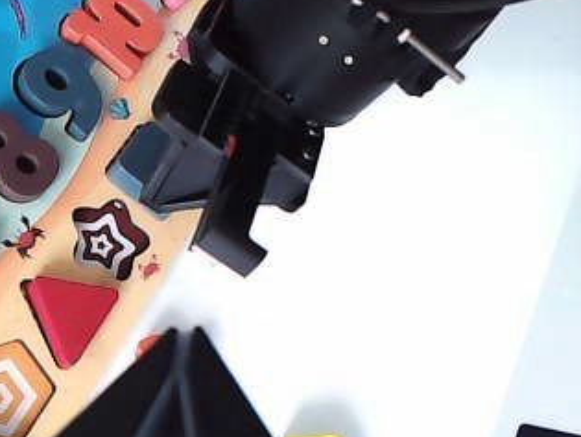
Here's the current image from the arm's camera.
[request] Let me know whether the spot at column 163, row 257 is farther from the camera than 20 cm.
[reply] Yes
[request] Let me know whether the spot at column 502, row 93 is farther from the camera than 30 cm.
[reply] Yes
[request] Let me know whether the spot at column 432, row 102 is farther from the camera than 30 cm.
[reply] Yes
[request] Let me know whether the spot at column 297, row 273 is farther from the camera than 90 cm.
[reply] No
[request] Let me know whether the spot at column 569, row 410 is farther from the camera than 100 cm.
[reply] No
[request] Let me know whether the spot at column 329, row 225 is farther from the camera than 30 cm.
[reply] Yes
